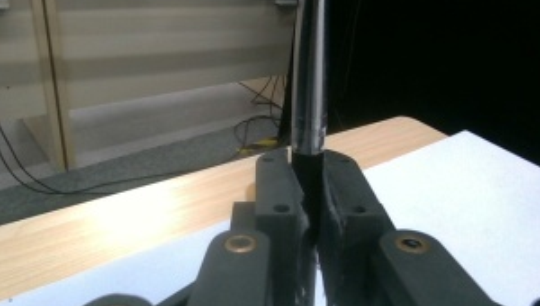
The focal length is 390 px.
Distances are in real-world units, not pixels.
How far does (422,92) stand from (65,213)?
4.107 ft

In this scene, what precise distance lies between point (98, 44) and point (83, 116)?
0.409 meters

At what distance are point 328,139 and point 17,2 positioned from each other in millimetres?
1015

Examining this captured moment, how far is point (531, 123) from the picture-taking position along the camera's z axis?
109.5cm

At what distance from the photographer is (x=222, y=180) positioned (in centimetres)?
43.2

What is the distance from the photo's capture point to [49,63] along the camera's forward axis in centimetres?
120.7

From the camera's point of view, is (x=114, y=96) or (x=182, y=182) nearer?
(x=182, y=182)

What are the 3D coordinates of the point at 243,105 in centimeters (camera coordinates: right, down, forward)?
(-14.4, -25.9, 212.6)

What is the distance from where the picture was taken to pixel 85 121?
5.190 feet

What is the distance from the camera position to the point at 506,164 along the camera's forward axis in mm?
531

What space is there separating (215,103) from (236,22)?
502mm

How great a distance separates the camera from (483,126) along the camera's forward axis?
3.965ft

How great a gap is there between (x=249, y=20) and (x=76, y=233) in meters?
1.504

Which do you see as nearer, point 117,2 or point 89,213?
point 89,213

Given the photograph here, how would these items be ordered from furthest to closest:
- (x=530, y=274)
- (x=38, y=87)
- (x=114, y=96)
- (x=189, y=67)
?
(x=189, y=67) → (x=114, y=96) → (x=38, y=87) → (x=530, y=274)

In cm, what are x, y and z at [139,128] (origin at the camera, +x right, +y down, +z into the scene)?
(-58.7, -10.9, 173.9)

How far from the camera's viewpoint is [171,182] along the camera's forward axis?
1.353 feet

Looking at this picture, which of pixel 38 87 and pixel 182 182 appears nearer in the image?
pixel 182 182

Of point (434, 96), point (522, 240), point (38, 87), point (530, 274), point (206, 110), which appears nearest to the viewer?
point (530, 274)

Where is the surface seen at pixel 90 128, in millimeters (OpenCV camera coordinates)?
(-740, -100, 1591)

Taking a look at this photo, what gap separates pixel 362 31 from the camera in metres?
1.471

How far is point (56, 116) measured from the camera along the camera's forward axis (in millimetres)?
1304

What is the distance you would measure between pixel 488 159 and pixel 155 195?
0.441 metres
